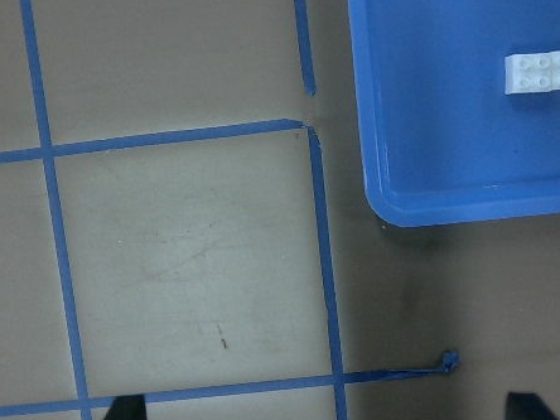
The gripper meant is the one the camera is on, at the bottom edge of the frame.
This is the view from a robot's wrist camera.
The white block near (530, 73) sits 41 cm from the gripper's fingertips.
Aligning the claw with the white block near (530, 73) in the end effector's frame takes 19 cm right and 12 cm up.
